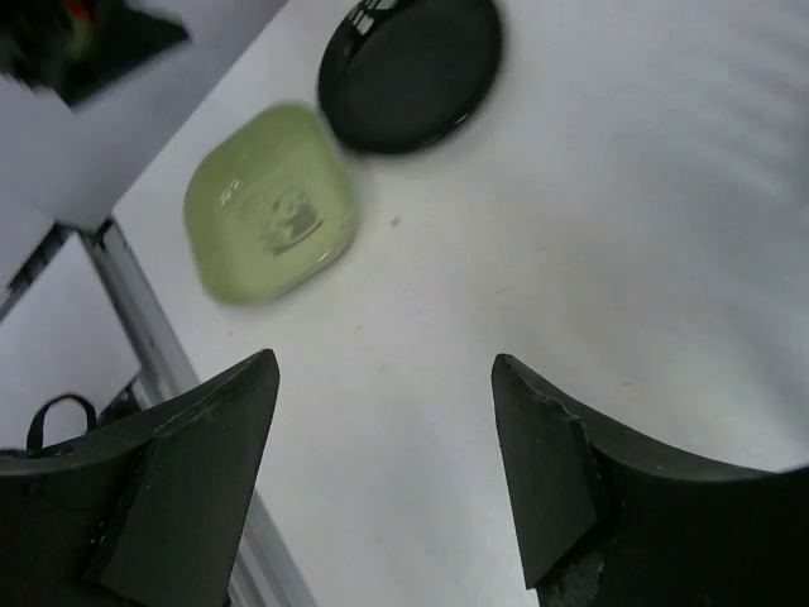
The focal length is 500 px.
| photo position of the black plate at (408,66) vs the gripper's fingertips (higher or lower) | Higher. |
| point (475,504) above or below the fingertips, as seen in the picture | Below. |
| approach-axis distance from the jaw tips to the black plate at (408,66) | 30.7 cm. |
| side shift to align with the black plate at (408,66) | Right: 0.7 cm. |
